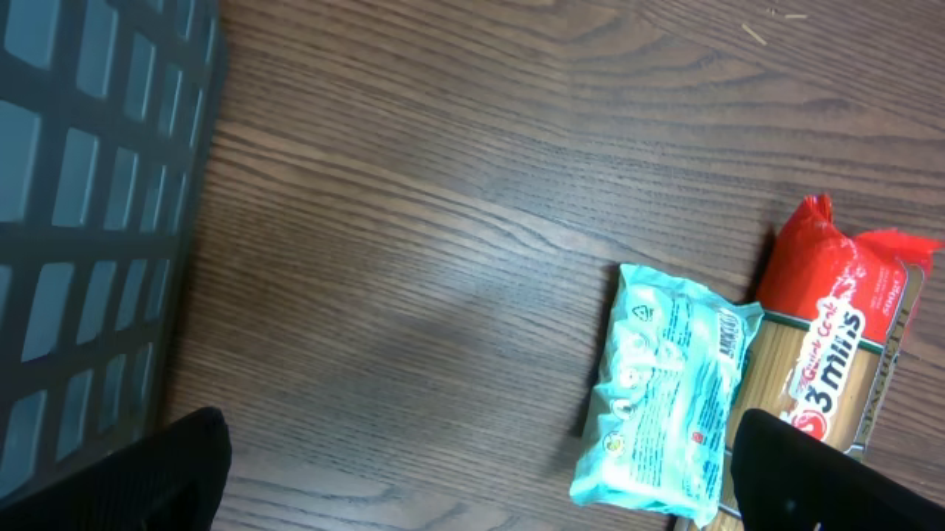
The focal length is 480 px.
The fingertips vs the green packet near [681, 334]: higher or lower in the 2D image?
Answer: lower
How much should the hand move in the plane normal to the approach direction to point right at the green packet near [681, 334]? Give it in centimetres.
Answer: right 10.9 centimeters / down 6.9 centimeters
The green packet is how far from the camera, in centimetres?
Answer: 25.0 centimeters
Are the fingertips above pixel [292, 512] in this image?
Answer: yes
